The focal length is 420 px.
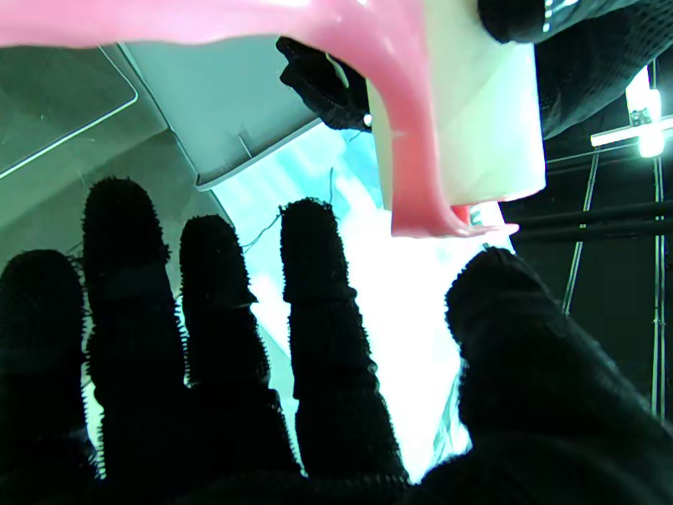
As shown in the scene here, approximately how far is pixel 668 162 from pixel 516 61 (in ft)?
13.251

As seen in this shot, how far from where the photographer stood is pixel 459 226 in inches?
4.15

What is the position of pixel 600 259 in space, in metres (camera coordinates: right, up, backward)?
(1.737, -0.049, -3.043)

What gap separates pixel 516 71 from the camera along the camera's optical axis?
0.359ft

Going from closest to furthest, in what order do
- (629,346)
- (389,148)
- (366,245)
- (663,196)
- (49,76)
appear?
(389,148)
(49,76)
(366,245)
(629,346)
(663,196)

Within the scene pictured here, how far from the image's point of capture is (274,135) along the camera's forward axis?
316mm

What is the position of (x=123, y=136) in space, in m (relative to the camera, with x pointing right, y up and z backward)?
(-0.253, 0.138, -0.466)

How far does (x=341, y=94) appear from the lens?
0.162 m

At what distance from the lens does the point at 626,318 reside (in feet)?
9.138

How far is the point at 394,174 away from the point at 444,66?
2.8 centimetres

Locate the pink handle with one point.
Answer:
(104, 8)

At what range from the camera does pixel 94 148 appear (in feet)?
1.444

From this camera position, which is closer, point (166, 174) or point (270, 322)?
point (166, 174)

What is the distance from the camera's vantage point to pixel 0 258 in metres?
0.359

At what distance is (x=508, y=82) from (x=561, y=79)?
0.163 feet

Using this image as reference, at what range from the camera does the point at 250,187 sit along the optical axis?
1.903ft

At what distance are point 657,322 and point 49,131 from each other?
127.74 inches
